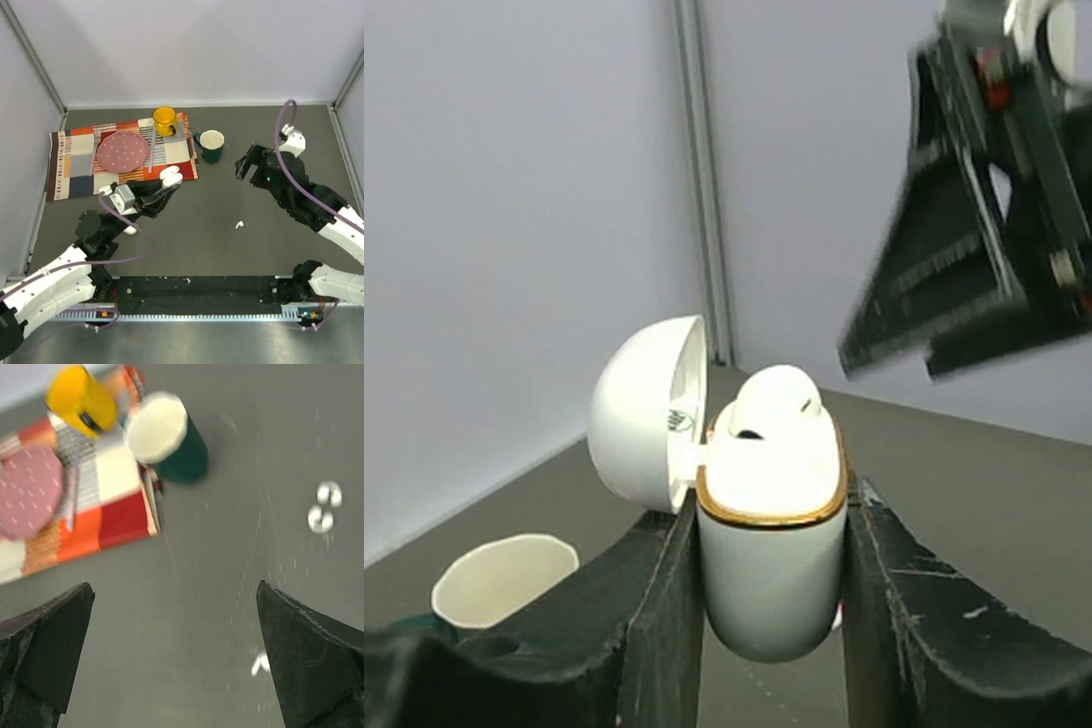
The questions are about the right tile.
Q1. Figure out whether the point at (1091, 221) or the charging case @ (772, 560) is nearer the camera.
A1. The charging case @ (772, 560) is closer to the camera.

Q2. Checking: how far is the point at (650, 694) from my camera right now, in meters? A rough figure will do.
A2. 0.08 meters.

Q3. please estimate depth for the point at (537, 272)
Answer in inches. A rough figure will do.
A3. Roughly 32 inches.

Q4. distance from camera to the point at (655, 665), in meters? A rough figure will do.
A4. Maybe 0.08 meters.

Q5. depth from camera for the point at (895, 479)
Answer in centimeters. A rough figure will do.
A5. Maybe 73 centimeters.

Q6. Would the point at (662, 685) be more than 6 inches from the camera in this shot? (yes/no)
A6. no

